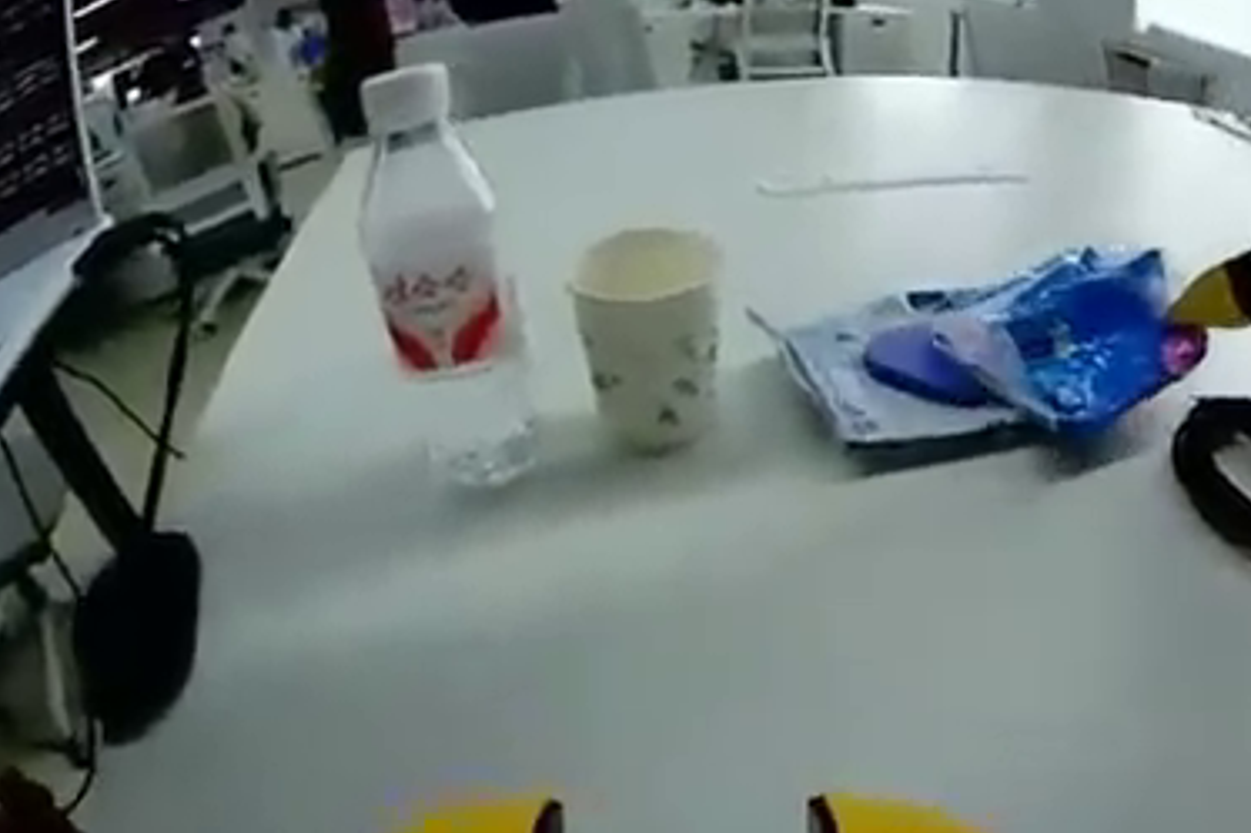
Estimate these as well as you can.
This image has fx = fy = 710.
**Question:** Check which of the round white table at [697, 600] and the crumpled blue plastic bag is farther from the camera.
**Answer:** crumpled blue plastic bag

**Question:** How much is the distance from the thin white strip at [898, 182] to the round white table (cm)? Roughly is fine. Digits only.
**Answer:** 51

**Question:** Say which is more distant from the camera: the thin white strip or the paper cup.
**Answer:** thin white strip

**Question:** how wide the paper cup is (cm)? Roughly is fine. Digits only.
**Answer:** 5

